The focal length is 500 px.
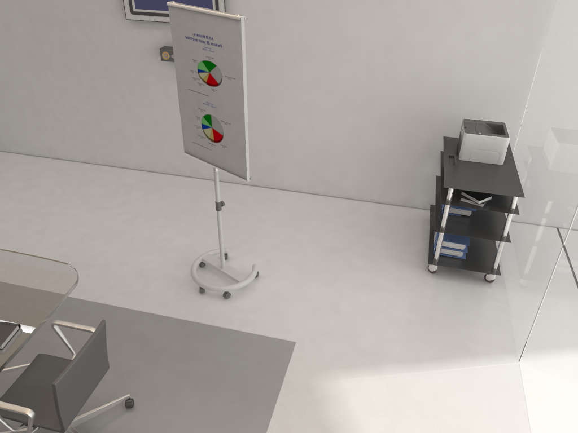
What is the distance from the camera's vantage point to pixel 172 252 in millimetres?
4421

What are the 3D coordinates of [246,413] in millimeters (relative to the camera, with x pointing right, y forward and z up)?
(-256, 3049, -1202)

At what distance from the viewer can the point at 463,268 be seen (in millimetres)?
4072

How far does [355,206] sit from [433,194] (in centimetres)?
78

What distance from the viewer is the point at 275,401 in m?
3.13

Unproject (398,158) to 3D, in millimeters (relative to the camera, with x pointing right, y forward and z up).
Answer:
(1069, 4875, 569)

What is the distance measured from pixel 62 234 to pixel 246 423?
269cm

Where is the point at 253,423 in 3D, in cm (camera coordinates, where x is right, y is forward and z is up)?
(-21, 299, -124)

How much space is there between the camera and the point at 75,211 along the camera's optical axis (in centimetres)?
499

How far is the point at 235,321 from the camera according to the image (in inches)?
146

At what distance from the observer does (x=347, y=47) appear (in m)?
4.45

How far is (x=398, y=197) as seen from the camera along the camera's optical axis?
5.10 meters

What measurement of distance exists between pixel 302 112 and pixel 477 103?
1.60 m

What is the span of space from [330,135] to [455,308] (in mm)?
2050

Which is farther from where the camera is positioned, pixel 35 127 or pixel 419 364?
pixel 35 127

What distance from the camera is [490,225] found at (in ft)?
13.2

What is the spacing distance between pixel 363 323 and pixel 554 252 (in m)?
1.38

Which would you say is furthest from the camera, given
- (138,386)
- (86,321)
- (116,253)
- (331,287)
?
(116,253)

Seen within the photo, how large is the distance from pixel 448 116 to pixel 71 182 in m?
3.97

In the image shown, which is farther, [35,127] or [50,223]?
[35,127]

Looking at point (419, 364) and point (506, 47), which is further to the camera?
point (506, 47)

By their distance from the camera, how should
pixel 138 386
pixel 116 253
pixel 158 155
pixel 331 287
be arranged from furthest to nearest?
pixel 158 155, pixel 116 253, pixel 331 287, pixel 138 386

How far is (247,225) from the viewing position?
481cm
